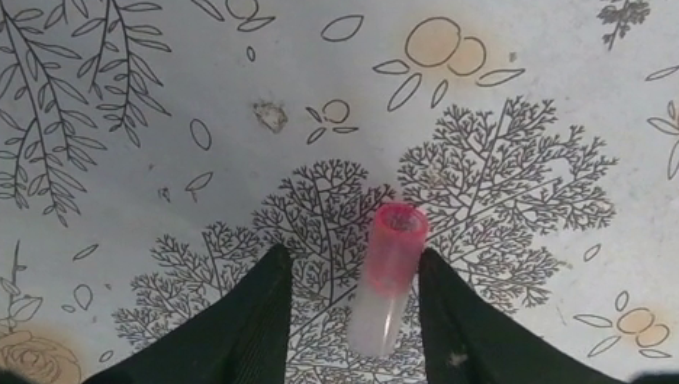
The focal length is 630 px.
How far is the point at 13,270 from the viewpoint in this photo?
0.519 ft

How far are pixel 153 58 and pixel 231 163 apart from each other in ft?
0.09

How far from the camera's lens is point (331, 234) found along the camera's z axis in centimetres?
14.8

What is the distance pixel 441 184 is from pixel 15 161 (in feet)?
0.31

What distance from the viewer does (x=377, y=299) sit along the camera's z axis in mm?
147

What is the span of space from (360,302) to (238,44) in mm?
66

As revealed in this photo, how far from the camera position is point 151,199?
145 millimetres

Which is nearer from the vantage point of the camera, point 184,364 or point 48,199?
point 184,364

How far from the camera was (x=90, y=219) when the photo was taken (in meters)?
0.15

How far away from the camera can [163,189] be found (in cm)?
14.3

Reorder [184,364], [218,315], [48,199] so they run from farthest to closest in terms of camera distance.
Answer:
[48,199]
[218,315]
[184,364]

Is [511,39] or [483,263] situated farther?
[483,263]

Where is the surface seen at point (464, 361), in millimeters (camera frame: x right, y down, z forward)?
(17, 22, 81)

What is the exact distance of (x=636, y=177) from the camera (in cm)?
13.7

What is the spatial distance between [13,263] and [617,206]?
146 mm

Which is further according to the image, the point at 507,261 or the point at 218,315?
the point at 507,261

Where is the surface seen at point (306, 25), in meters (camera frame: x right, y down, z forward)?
(-0.006, -0.032, 0.120)

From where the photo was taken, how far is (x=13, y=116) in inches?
5.28

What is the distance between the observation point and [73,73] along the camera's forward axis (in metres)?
0.13

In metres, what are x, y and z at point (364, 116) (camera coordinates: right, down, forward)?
(0.005, -0.016, 0.131)

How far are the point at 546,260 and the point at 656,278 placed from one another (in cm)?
3.0

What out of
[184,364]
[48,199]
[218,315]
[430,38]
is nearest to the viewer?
[184,364]

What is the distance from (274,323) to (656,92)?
0.09m
